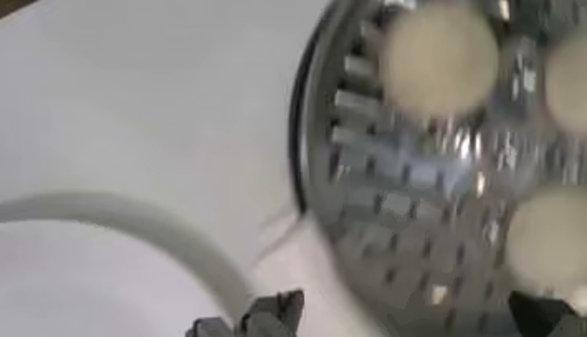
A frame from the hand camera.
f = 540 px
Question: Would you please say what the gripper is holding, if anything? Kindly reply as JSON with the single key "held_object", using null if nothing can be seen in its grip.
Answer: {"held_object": null}

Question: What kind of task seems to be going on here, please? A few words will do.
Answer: Handling food, perhaps for steaming

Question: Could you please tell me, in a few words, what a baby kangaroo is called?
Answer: A joey

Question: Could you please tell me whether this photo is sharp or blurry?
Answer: The photo is rather blurry, with soft edges throughout.

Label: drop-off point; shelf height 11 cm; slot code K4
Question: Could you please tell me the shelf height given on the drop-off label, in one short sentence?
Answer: The shelf height given is 11 cm.

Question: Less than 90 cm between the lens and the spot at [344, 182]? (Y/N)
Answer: Y

